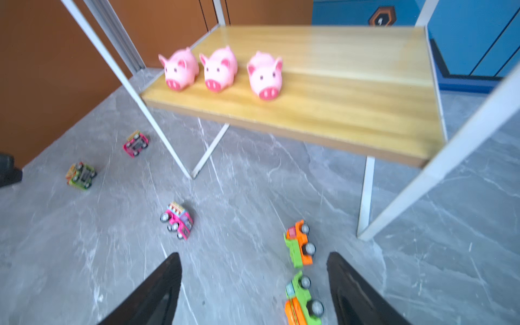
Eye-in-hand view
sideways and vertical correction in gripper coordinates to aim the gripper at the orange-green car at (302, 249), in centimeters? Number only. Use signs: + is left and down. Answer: (-6.1, 10.6)
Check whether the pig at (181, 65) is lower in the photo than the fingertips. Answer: no
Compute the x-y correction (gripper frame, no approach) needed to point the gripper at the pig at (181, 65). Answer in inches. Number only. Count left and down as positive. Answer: (2.9, -3.2)
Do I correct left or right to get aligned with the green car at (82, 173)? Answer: left
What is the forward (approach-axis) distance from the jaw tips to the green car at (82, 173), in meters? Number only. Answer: 0.245
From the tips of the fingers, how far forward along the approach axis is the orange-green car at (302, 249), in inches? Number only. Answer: 3.4
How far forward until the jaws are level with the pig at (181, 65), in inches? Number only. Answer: 6.1
